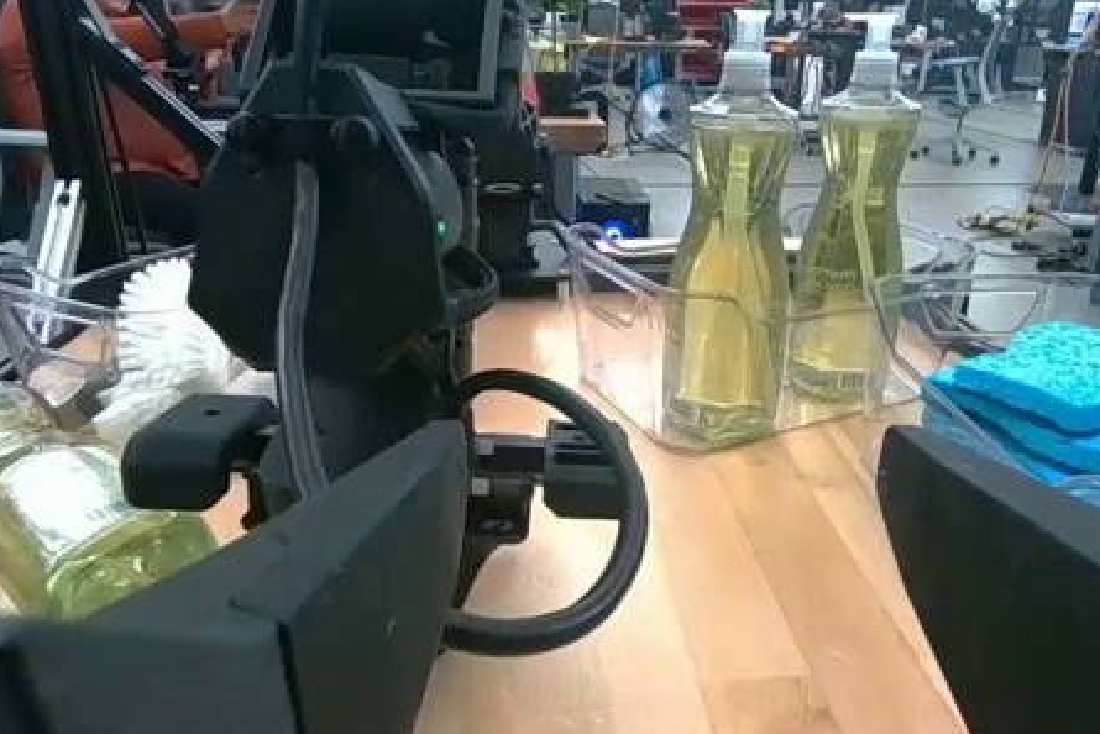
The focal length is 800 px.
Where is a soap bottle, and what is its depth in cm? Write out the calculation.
Position in the image: (730, 265)
Edge pixels: (718, 444), (748, 10)
Size in the image = sqrt((748 - 718)^2 + (444 - 10)^2) = 435 px
Actual size ≈ 25.8 cm
Distance = focal length * actual size / size in the image = 800 * 25.8 / 435 = 47.4 cm
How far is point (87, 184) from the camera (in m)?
0.696
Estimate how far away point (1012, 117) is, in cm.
437.4
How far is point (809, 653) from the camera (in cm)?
34.9
